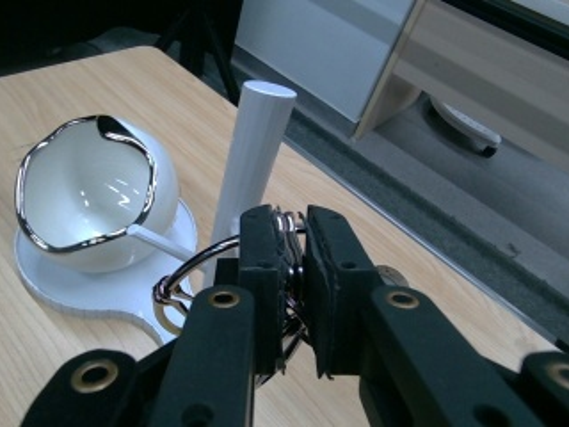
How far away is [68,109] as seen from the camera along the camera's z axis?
19.27 inches

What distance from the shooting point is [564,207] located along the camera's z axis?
1.746m

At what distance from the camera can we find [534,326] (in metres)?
1.295

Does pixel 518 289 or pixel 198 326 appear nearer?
pixel 198 326

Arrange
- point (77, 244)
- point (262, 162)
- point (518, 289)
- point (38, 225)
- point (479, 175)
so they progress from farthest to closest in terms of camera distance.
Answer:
point (479, 175) > point (518, 289) > point (38, 225) > point (77, 244) > point (262, 162)

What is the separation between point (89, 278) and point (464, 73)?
4.419 ft

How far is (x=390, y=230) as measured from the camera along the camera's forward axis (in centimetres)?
49.5

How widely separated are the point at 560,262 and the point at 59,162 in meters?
1.696

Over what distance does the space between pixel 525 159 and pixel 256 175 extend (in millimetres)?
2136

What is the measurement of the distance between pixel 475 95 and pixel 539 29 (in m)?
0.252

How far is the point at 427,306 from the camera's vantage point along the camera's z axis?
7.0cm

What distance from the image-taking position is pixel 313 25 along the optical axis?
5.024ft

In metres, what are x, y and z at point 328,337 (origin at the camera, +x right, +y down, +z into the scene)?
(0.009, 0.026, 0.081)

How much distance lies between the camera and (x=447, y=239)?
145.8 centimetres

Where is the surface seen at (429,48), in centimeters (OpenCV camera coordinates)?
(48.5, -55.4, 133.5)

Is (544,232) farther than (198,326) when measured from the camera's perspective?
Yes

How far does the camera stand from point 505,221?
5.143ft
